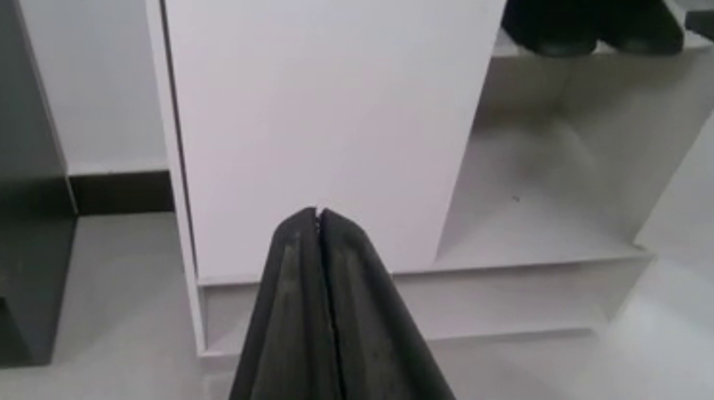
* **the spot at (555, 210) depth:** 25.9 inches
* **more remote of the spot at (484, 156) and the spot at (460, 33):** the spot at (484, 156)
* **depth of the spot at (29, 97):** 24.2 inches
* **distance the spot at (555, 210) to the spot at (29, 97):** 21.4 inches
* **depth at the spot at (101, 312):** 25.9 inches
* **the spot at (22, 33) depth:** 23.8 inches
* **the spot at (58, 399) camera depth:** 22.6 inches
